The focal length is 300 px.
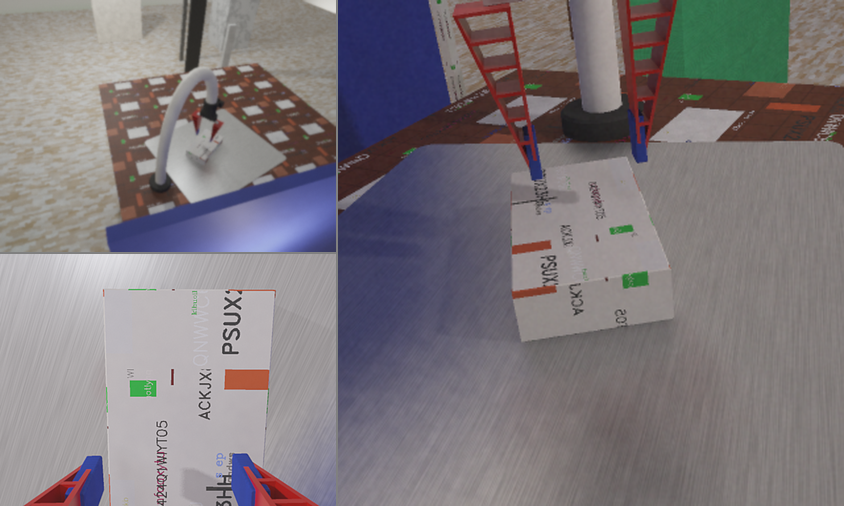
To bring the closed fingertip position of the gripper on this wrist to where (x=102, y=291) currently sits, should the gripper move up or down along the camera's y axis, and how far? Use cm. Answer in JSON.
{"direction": "up", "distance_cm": 10.6}

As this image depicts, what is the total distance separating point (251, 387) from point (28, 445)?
6.54 inches

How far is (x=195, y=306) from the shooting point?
0.166m

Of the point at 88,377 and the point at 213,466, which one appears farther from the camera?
the point at 88,377

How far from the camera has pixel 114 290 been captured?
6.48 inches

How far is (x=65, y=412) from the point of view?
217 mm

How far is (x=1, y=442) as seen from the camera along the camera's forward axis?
0.725 feet

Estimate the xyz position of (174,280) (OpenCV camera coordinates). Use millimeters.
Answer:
(5, -67, 200)

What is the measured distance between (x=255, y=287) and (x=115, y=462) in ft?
0.481

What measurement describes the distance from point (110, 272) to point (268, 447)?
16.9cm

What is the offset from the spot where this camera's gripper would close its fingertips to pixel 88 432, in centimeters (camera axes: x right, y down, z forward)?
(-5.8, -0.7, 7.1)

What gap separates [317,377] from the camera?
0.211m

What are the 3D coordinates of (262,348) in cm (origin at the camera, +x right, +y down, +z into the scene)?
(5.4, -1.8, 17.0)

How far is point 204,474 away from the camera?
0.604 ft

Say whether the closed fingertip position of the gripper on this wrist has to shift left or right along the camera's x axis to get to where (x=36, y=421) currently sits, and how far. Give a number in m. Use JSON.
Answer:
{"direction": "left", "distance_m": 0.096}

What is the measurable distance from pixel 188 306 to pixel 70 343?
0.299 ft

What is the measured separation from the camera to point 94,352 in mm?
209

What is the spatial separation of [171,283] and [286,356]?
95 millimetres

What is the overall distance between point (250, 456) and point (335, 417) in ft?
0.269

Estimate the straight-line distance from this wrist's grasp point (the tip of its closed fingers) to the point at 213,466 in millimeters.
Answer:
45

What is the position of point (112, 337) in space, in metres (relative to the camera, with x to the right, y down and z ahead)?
(-0.032, -0.024, 0.169)

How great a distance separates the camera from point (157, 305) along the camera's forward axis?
16.6 centimetres

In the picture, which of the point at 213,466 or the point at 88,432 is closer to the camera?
the point at 213,466

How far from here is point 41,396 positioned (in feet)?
0.705
